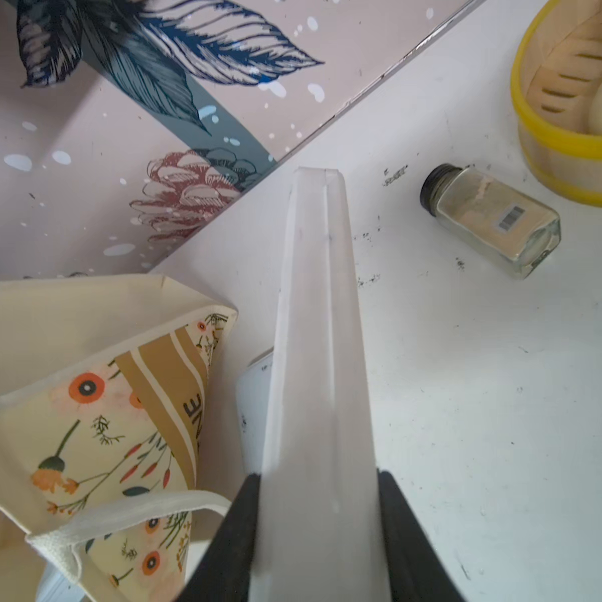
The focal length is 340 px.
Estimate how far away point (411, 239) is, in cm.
34.1
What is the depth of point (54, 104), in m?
0.454
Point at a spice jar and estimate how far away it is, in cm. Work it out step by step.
Location: (490, 218)
Opposite edges: (429, 174), (550, 253)
Size in pixels = √((550 - 429)² + (253 - 174)²) = 145 px
Physical size ≈ 11.2 cm
Distance = focal length × physical size / size in pixels = 340 × 11.2 / 145 = 26.3 cm
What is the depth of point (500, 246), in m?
0.246
